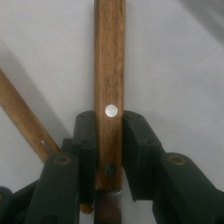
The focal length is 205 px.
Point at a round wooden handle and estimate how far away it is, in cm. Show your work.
Location: (7, 105)
Edge pixels: (2, 107), (19, 95)
Apparent span = √((19 - 2)² + (107 - 95)²) = 21 px
True span ≈ 1.0 cm
Depth = focal length × true span / apparent span = 205 × 1.0 / 21 = 9.8 cm
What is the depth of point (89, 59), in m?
0.115
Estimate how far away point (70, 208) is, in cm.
4.8
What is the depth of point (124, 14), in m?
0.086
